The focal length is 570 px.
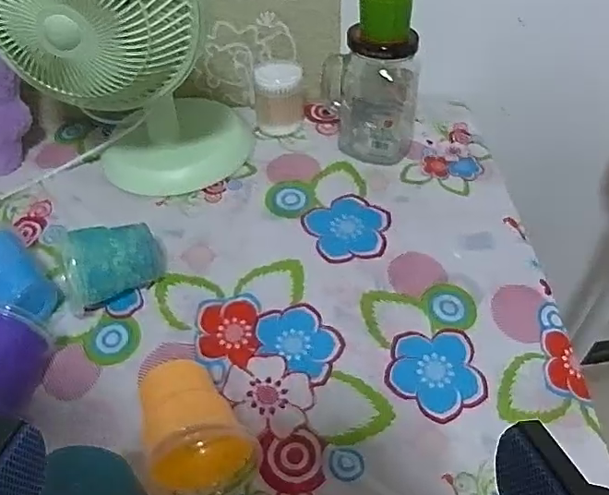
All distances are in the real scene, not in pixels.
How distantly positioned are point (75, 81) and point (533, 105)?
1.959 feet

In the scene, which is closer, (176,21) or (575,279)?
(176,21)

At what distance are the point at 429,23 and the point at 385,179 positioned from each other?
222 millimetres

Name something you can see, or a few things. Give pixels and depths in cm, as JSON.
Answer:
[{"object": "orange cup", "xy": [194, 425], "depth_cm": 32.3}, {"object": "glittery teal cup", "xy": [113, 263], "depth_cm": 44.8}, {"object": "purple cup", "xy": [0, 362], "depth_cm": 37.0}, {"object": "blue cup", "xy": [7, 274], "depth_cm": 43.0}]

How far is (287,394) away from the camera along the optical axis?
0.416m

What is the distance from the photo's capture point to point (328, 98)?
0.713 m

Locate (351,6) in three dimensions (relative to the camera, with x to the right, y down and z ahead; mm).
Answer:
(58, -285, 631)

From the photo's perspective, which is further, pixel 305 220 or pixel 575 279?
pixel 575 279

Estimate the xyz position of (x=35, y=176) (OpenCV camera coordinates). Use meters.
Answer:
(-0.316, -0.086, 0.614)

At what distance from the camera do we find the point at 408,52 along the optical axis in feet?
1.728

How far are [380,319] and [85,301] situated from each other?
0.800 feet

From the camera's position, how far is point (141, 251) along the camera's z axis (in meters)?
0.461

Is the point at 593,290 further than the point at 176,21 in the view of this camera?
Yes

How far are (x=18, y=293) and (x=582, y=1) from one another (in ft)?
2.375

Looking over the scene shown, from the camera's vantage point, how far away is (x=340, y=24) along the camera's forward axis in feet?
2.120

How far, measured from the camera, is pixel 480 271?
1.654ft

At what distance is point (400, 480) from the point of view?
0.365 meters

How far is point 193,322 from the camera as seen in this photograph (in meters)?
0.464
